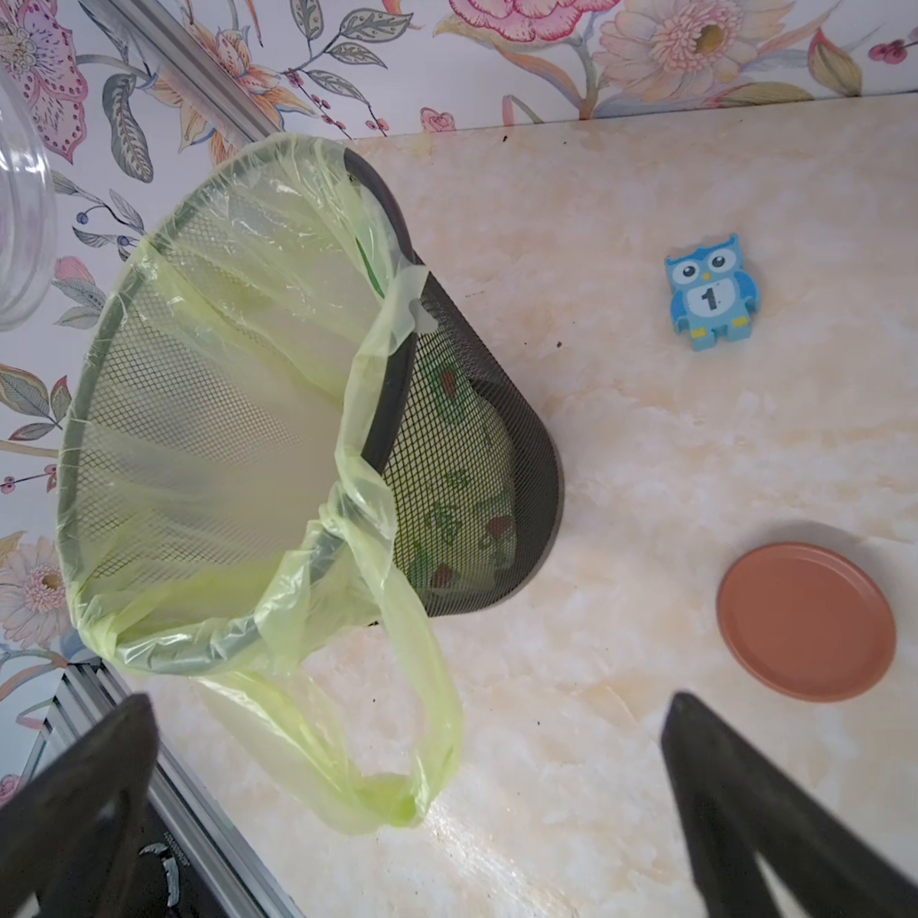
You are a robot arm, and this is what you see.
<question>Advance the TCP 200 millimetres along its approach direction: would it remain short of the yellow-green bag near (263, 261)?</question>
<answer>yes</answer>
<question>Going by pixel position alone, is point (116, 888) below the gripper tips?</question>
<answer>yes</answer>
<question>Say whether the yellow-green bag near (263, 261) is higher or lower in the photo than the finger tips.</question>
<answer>higher</answer>
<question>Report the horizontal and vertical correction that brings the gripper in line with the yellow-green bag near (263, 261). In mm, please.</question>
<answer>left 87 millimetres and up 41 millimetres</answer>
